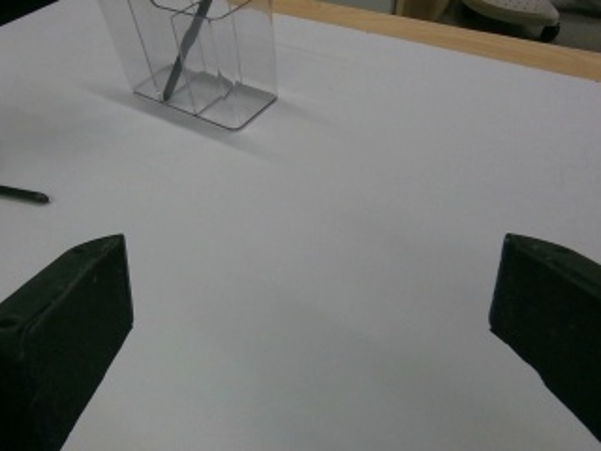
**Question:** How far is the spot at (x=369, y=143) from where the picture was taken? A rough figure will do. Don't use digits.
**Answer:** Thirty centimetres

**Question:** Which one's nearer, the spot at (x=564, y=57) or the spot at (x=4, y=190)?
**Answer:** The spot at (x=4, y=190)

**Question:** Figure out whether the spot at (x=113, y=391) or the spot at (x=453, y=149) is nearer the camera.
**Answer:** The spot at (x=113, y=391)

**Question:** From the camera, how far is the spot at (x=333, y=395)? A rough figure will do. Don't use digits.
**Answer:** Eighteen centimetres

**Question:** Tell me the distance from the camera to the spot at (x=141, y=168). A rough figure will do. Don't use digits.
**Answer:** Twenty-nine centimetres

**Question:** What's the as-the-crow-flies distance from the spot at (x=453, y=149) to the spot at (x=113, y=391)? A rough figure will do. Don't use digits.
**Answer:** Twenty-six centimetres

